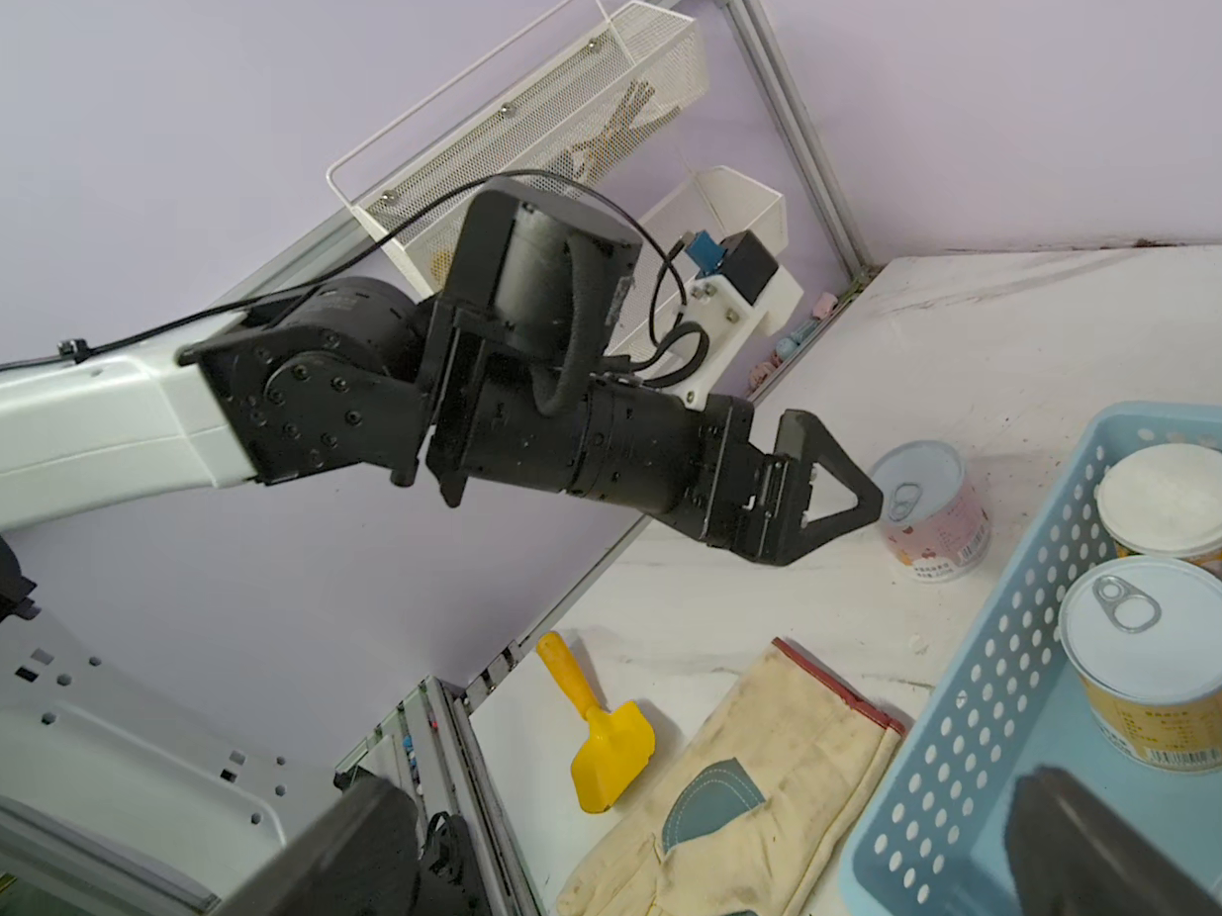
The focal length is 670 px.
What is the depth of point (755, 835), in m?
0.395
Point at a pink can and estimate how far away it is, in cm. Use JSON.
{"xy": [935, 526], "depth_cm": 44.5}
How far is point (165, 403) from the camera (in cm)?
25.1
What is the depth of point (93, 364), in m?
0.253
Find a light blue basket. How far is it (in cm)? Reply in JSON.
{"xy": [1007, 711], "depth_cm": 35.3}
